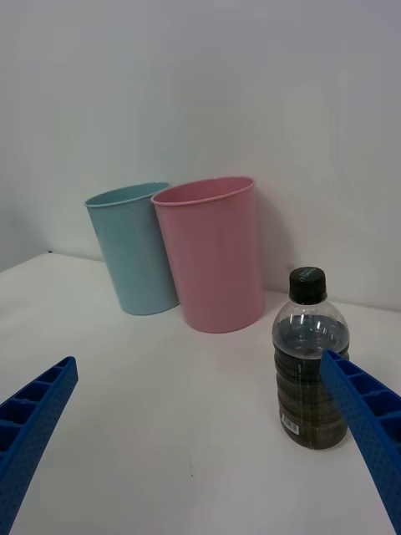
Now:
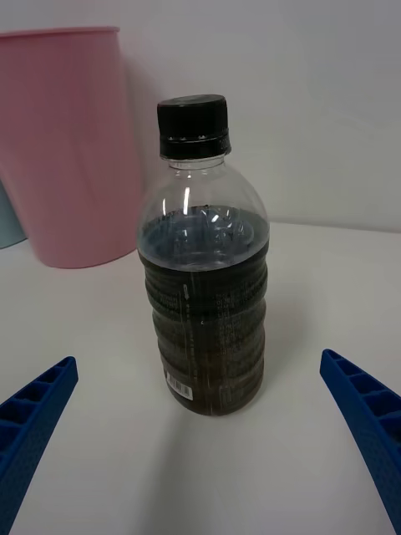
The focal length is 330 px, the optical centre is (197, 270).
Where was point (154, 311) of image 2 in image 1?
[279, 375]
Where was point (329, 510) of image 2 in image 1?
[388, 522]
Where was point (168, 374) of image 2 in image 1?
[283, 415]
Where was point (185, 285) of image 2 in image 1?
[299, 364]
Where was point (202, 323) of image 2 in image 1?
[307, 386]
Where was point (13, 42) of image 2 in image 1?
[199, 204]
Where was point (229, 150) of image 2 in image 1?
[326, 295]
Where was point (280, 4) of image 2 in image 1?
[371, 161]
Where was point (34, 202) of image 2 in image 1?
[194, 288]
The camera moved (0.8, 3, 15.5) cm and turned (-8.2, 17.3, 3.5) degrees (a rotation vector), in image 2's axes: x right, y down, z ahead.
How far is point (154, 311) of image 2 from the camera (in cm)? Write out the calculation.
In image 1: (279, 375)
Lens distortion: small
With the camera's turn undone = (279, 375) rotated by (8.2, -17.3, -3.5) degrees = (181, 320)
Disparity in x = 181 − 154 = 27 px
Pixels from centre = 181 − 197 = -16 px
Depth = (focal length × move right − pixels from centre × move ahead) ÷ disparity = (330 × 0.8 − (-16) × 15.5) ÷ 27 = (264 − (-248)) ÷ 27 = 512 ÷ 27 = 19.0 cm
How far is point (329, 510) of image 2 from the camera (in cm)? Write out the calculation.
In image 1: (388, 522)
Lens distortion: too large to triangulate
Estimated depth ≈ 16.5 cm
